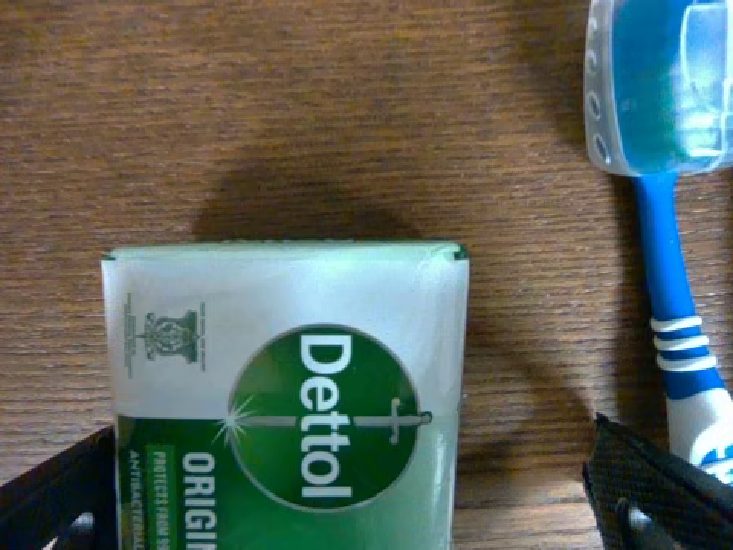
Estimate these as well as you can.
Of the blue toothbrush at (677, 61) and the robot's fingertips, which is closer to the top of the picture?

The blue toothbrush at (677, 61).

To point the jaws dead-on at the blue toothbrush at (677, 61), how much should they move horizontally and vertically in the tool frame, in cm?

4.7 centimetres right / 6.9 centimetres up.

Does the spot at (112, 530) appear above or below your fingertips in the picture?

Below.

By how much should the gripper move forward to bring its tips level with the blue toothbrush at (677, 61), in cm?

0.7 centimetres.

